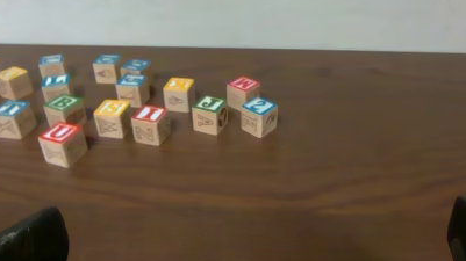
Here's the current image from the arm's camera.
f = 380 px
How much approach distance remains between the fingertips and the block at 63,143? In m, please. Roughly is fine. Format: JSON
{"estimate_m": 0.23}
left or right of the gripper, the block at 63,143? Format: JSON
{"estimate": "left"}
